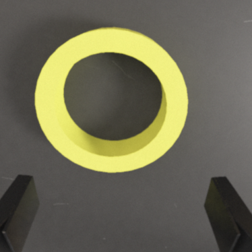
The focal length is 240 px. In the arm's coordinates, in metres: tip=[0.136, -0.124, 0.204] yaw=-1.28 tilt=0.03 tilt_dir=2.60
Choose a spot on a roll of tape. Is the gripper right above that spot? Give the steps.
Roll of tape: at (95, 147)
Spot straight below the gripper: (126, 93)
Gap right in the image ≈ -0.023 m
Gap up in the image ≈ -0.038 m
Image right, in the arm's axes = (cos(yaw), sin(yaw)) = (cos(-1.28), sin(-1.28)) = (0.287, -0.958)
Image up, in the arm's axes = (-sin(yaw), cos(yaw)) = (0.958, 0.287)
Move = gap right * image right + gap up * image up = -0.023 * (0.287, -0.958) + (-0.038) * (0.958, 0.287) = (-0.043, 0.011) m
Goal = tip + move = (0.136, -0.124) + (-0.043, 0.011) = (0.093, -0.113) m
Distance to move = sqrt((-0.043)^2 + 0.011^2) = 0.044 m
Lined up (within 0.02 m)? 0.044 >= 0.02, so no
